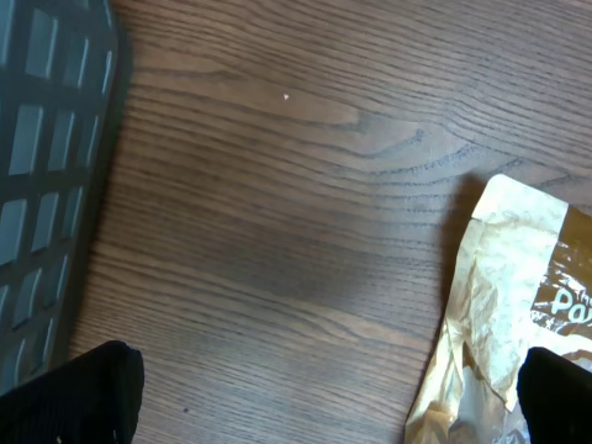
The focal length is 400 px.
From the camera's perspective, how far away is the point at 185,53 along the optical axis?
0.793ft

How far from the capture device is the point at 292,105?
0.787 feet

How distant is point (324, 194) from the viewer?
24.5 cm

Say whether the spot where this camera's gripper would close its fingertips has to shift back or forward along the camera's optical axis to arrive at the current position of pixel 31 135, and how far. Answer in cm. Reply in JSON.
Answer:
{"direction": "forward", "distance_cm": 7.3}

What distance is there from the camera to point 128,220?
0.26 m

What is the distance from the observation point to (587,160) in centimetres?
22.7

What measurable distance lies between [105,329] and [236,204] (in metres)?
0.12

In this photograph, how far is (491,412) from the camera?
0.703 ft

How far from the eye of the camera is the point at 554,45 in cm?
22.1

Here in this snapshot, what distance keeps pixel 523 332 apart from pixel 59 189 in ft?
0.80

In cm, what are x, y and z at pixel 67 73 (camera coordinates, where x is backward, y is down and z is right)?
(-18.2, -6.5, -10.0)

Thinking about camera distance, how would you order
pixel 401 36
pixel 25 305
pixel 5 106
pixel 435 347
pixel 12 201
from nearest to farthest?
pixel 5 106, pixel 12 201, pixel 25 305, pixel 401 36, pixel 435 347

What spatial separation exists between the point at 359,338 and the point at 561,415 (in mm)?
185

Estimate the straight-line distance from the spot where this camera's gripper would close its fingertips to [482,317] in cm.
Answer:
14.3

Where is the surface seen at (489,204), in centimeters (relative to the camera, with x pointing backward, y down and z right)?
(-20.5, -0.9, 10.3)

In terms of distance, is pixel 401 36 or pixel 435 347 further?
pixel 435 347

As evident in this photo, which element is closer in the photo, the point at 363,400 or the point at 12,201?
the point at 12,201

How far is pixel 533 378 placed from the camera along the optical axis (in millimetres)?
85

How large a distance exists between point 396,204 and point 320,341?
101 millimetres

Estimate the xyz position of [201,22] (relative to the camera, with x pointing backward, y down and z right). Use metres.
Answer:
(-0.239, -0.117, -0.055)

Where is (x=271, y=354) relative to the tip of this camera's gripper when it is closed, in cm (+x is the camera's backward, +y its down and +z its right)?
(-16.8, 5.3, -2.1)

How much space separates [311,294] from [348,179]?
0.08 meters

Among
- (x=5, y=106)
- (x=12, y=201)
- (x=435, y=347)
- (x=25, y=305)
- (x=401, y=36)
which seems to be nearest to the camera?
(x=5, y=106)

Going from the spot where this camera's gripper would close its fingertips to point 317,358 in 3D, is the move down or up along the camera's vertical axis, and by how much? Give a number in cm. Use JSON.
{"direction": "down", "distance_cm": 5.5}

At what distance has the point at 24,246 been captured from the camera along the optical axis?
7.38 inches

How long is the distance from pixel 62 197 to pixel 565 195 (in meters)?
0.28

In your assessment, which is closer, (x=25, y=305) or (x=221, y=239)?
(x=25, y=305)
